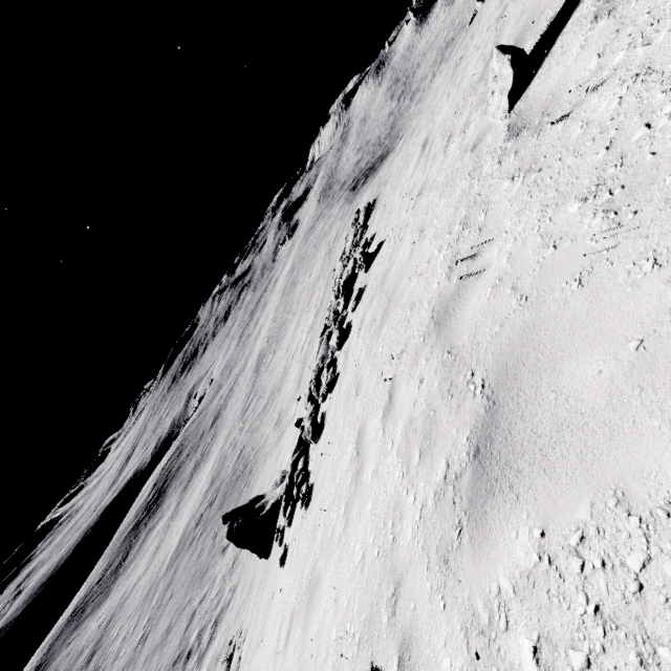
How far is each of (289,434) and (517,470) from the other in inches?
758

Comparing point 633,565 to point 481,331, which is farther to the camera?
point 481,331

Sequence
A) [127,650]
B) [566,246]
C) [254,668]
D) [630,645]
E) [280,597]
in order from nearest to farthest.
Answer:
[630,645] → [566,246] → [280,597] → [254,668] → [127,650]

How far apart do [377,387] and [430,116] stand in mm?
11778

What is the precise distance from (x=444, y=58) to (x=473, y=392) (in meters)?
71.5

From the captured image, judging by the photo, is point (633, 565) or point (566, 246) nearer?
point (633, 565)

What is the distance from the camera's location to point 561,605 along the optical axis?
49.8 inches

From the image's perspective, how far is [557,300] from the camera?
6.46 feet

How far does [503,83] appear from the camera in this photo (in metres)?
4.06

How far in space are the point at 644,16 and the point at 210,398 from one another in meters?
81.9

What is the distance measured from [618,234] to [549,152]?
4.72 ft

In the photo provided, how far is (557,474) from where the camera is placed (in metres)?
1.51

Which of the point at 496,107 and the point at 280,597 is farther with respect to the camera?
the point at 280,597

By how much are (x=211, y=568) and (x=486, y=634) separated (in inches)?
954

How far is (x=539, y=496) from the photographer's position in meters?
1.55

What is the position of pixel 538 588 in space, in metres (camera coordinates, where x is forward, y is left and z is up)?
(1.38, -0.83, -1.04)

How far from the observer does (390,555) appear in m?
2.72

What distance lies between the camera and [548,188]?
255 cm

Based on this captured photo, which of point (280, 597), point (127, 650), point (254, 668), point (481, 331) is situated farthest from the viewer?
point (127, 650)

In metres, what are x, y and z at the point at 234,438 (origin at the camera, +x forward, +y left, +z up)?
(33.44, 10.08, -10.29)

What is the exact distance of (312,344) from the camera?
25.0 meters

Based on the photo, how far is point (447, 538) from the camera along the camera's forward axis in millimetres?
2047

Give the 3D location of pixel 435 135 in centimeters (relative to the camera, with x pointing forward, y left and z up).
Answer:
(884, -264, 526)
